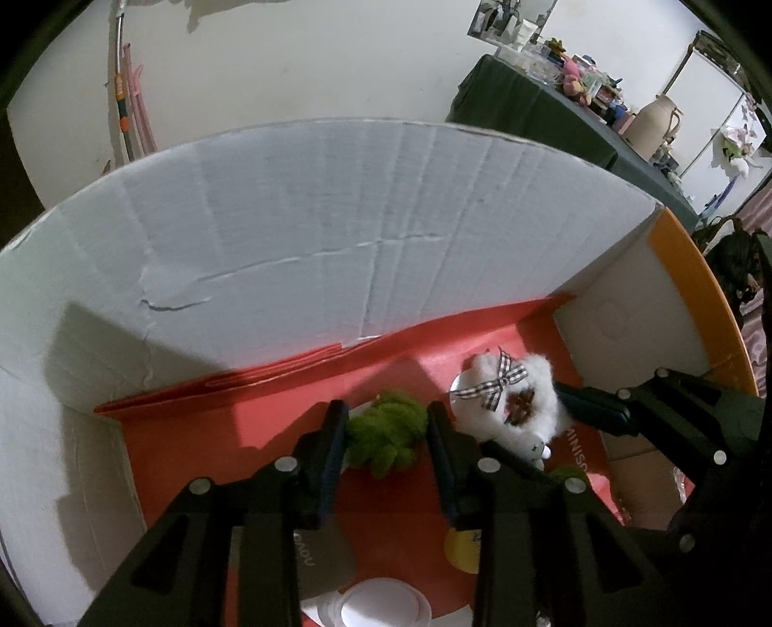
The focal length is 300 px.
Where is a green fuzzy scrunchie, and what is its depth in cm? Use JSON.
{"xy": [386, 434], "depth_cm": 10.3}
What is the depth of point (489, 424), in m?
0.13
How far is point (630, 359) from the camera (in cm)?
12.8
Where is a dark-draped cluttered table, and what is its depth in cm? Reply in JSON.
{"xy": [530, 111], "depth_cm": 62.1}
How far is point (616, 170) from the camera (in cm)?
46.7
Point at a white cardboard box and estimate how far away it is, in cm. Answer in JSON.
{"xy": [337, 231], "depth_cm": 6.6}
